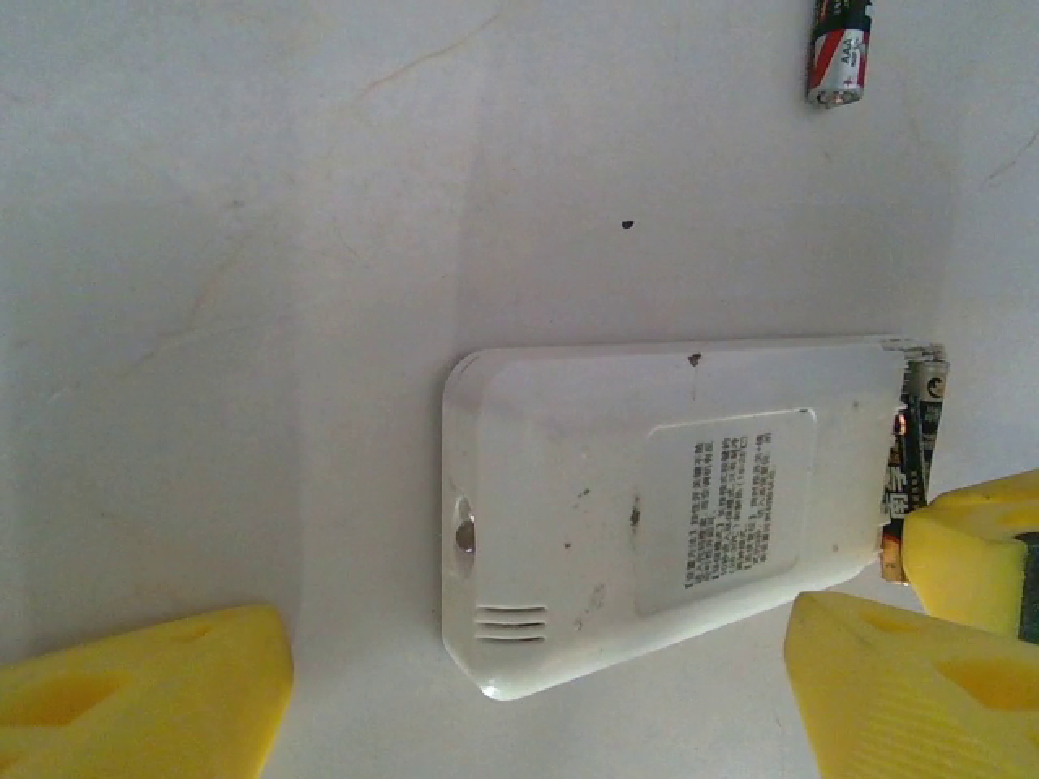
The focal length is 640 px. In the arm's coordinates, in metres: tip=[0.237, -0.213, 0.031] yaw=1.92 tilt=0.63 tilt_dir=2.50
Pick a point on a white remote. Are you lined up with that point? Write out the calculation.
White remote: at (650, 503)
Where the gripper would land, going straight down: (530, 625)
Error right in the image ≈ 0.022 m
Error up in the image ≈ 0.016 m
Image right, in the arm's axes = (cos(yaw), sin(yaw)) = (cos(1.92), sin(1.92)) = (-0.342, 0.940)
Image up, in the arm's axes = (-sin(yaw), cos(yaw)) = (-0.940, -0.342)
Move = error right * image right + error up * image up = 0.022 * (-0.342, 0.940) + 0.016 * (-0.940, -0.342) = (-0.023, 0.015) m
Target = tip + move = (0.237, -0.213) + (-0.023, 0.015) = (0.214, -0.198) m
Length of the move = sqrt((-0.023)^2 + 0.015^2) = 0.027 m
Lined up (within 0.02 m)? 0.027 >= 0.02, so no
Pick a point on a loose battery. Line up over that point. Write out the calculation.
Loose battery: at (838, 49)
Where the gripper would land, going straight down: (530, 625)
Error right in the image ≈ 0.075 m
Error up in the image ≈ 0.096 m
Image right, in the arm's axes = (cos(yaw), sin(yaw)) = (cos(1.92), sin(1.92)) = (-0.342, 0.940)
Image up, in the arm's axes = (-sin(yaw), cos(yaw)) = (-0.940, -0.342)
Move = error right * image right + error up * image up = 0.075 * (-0.342, 0.940) + 0.096 * (-0.940, -0.342) = (-0.116, 0.038) m
Target = tip + move = (0.237, -0.213) + (-0.116, 0.038) = (0.121, -0.175) m
Length of the move = sqrt((-0.116)^2 + 0.038^2) = 0.122 m
Lined up already (within 0.02 m)? 0.122 >= 0.02, so no
